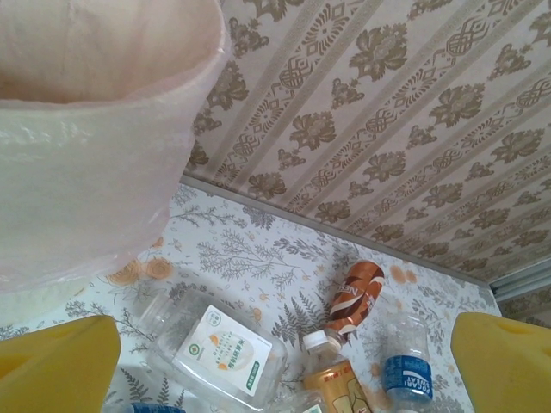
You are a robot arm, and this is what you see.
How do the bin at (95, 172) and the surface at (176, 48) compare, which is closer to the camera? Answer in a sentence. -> That would be the bin at (95, 172).
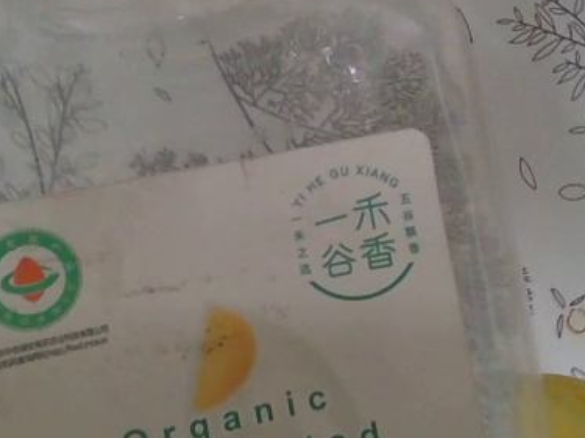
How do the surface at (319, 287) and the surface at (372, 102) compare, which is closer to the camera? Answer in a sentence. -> That would be the surface at (319, 287).
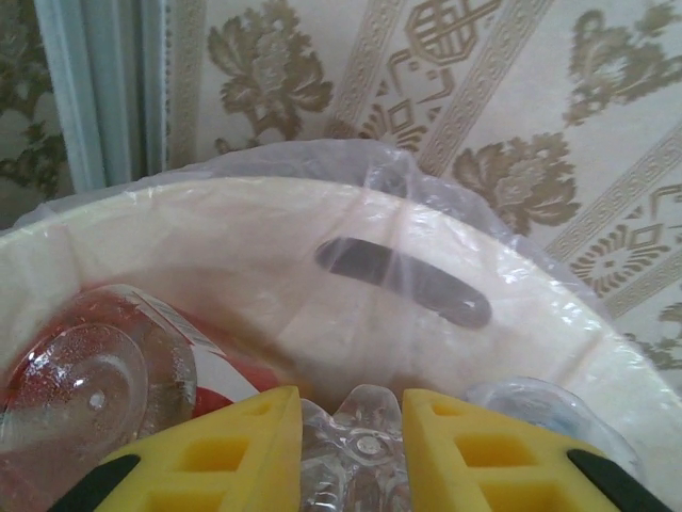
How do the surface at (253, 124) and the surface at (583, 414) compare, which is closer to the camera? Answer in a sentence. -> That would be the surface at (583, 414).
